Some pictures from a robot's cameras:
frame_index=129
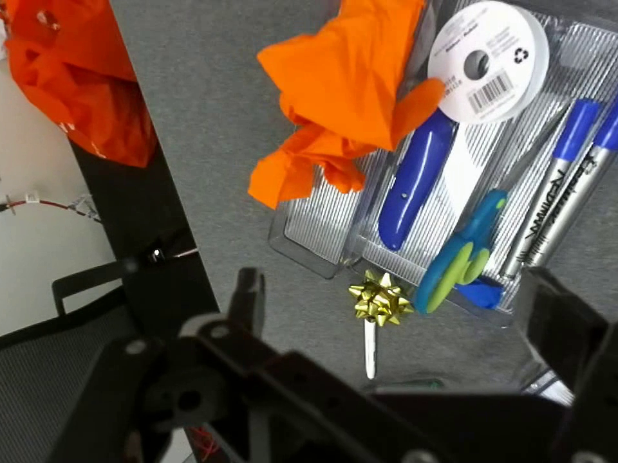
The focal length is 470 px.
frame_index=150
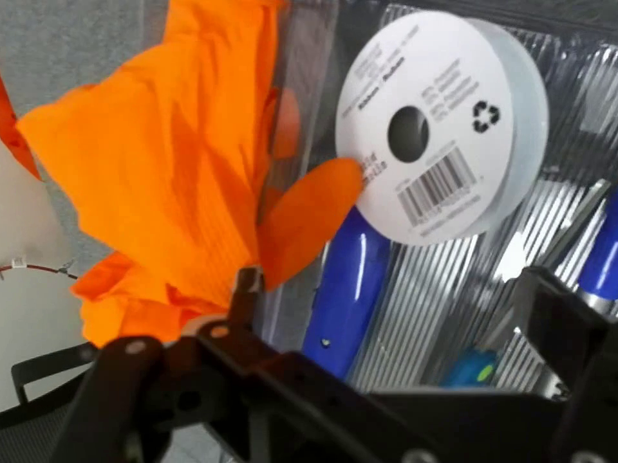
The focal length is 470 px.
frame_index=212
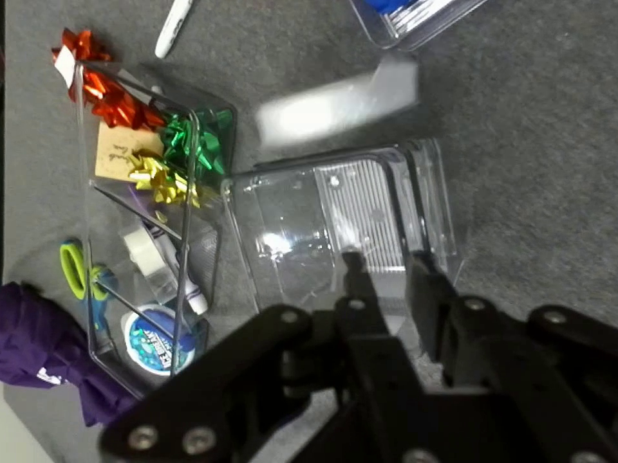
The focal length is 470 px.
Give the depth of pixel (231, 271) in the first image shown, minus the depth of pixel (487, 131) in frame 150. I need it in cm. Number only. 46.9
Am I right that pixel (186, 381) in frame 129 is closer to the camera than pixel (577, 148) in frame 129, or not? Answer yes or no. Yes
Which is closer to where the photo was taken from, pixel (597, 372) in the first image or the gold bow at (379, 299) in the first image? pixel (597, 372) in the first image
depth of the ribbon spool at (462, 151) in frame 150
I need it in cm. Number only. 16.4
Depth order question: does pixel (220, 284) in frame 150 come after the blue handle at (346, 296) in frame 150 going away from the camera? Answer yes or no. No
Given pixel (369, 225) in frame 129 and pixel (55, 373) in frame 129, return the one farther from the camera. pixel (55, 373) in frame 129
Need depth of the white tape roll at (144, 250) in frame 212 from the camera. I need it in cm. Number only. 46.9
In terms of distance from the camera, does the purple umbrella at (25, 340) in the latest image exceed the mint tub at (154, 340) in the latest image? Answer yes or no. Yes
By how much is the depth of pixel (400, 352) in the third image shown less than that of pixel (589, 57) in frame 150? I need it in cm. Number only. 10.0
